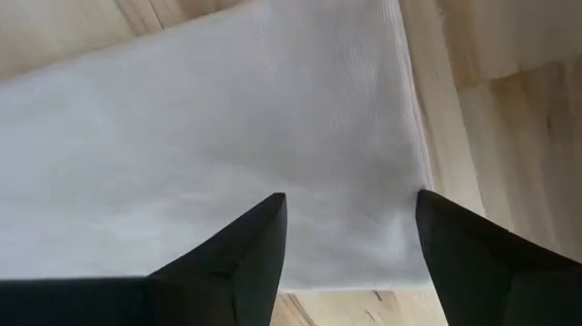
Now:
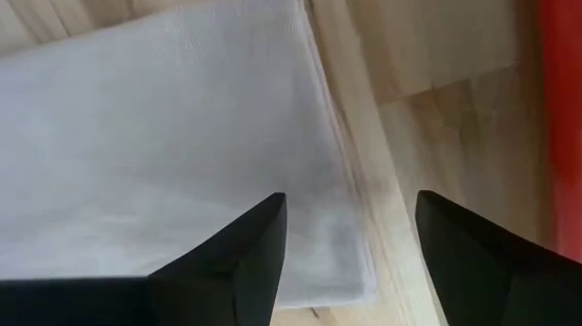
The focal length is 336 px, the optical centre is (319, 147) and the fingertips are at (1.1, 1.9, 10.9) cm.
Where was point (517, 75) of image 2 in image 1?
out of view
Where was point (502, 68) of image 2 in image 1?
out of view
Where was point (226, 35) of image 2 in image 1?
[312, 22]
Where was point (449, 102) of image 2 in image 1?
[538, 86]
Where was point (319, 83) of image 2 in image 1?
[405, 71]
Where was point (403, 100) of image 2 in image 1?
[486, 84]
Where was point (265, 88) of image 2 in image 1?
[348, 75]
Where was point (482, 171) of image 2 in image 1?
[569, 159]
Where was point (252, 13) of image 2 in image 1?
out of view
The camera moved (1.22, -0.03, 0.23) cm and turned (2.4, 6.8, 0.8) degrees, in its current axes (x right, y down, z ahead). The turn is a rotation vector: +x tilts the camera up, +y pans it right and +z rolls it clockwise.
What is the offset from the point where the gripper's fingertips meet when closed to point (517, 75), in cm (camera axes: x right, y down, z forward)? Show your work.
In image 1: out of view, so can't triangulate
Estimated depth ~ 10.2 cm
Right of the camera = (x - centre x) * depth / focal length = (517 - 319) * 10.2 / 336 = 6.0 cm
Down from the camera = (y - centre y) * depth / focal length = (75 - 147) * 10.2 / 336 = -2.2 cm
Offset = (right, down, depth) - fingertips = (6.0, -2.2, 10.2) - (1.1, 1.9, 10.9) = (4.9, -4.1, -0.7) cm
Between the fingers? no
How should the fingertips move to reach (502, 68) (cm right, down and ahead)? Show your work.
In image 1: out of view, so can't triangulate
Estimated depth ~ 10.2 cm
Right of the camera = (x - centre x) * depth / focal length = (502 - 319) * 10.2 / 336 = 5.6 cm
Down from the camera = (y - centre y) * depth / focal length = (68 - 147) * 10.2 / 336 = -2.4 cm
Offset = (right, down, depth) - fingertips = (5.6, -2.4, 10.2) - (1.1, 1.9, 10.9) = (4.5, -4.3, -0.7) cm
Between the fingers? no
